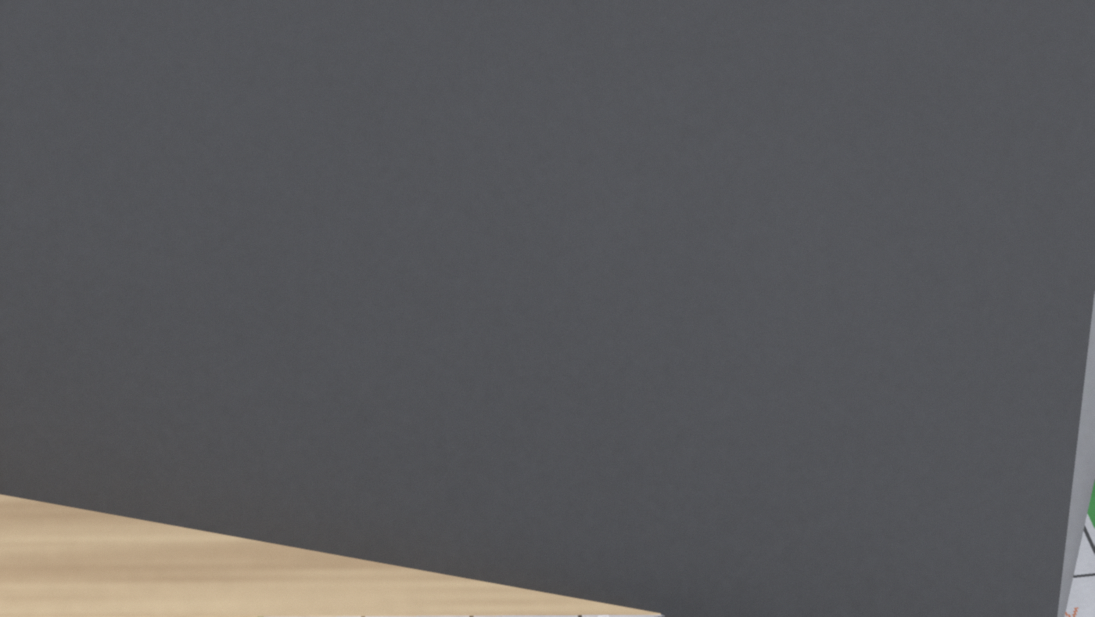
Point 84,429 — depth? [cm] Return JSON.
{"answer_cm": 50.9}

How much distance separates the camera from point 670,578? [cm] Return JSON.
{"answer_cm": 48.9}

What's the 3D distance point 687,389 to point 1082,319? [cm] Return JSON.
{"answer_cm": 6.7}

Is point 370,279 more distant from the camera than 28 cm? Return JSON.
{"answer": true}

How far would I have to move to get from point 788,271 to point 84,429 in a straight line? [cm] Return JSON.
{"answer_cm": 13.8}

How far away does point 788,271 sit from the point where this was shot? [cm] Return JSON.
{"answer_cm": 44.7}

